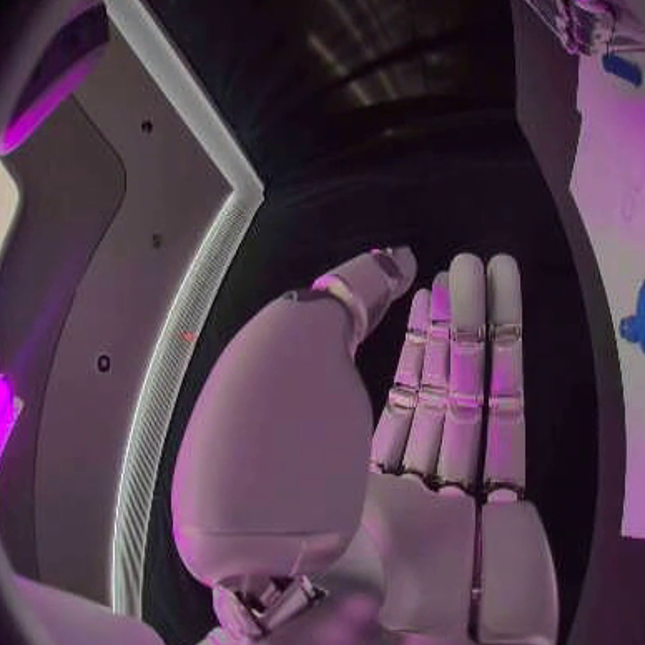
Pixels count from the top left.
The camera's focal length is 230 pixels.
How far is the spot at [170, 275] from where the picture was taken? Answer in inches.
Close to 55.4 in.
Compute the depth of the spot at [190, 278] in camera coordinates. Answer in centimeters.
The depth is 148.7 cm.
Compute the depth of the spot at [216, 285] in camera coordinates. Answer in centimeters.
154.8 cm or so.
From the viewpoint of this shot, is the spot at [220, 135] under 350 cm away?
Yes.
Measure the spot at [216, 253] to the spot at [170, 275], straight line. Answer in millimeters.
They're about 362 mm apart.
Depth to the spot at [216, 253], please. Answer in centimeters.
That's 157.2 cm.
